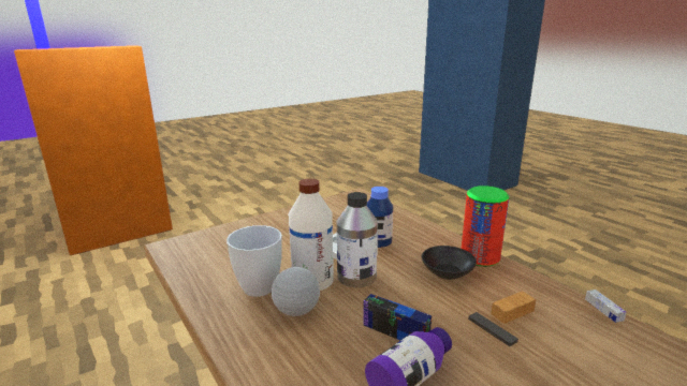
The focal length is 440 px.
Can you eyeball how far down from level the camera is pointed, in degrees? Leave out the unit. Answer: 21
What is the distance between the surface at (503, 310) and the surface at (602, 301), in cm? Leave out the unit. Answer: 14.8
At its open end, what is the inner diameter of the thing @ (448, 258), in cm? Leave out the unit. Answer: 8.3
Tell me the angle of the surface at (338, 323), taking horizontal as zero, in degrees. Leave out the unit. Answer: 0
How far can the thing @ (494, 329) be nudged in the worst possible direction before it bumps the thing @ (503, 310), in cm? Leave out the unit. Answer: 1.5
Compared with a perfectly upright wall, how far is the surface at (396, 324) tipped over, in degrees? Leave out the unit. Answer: 0
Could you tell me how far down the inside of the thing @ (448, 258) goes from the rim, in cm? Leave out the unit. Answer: 2.4
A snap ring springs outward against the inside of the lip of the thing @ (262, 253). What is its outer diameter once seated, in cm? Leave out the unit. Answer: 7.5
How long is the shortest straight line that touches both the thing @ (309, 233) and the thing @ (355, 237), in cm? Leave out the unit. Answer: 0.6
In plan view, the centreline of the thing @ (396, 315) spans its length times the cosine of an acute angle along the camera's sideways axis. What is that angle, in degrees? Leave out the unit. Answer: 33
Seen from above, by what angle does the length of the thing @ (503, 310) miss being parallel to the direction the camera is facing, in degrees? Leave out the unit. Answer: 62
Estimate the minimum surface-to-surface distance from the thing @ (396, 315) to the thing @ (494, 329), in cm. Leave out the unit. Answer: 7.5
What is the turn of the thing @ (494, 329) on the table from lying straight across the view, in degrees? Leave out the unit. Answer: 56
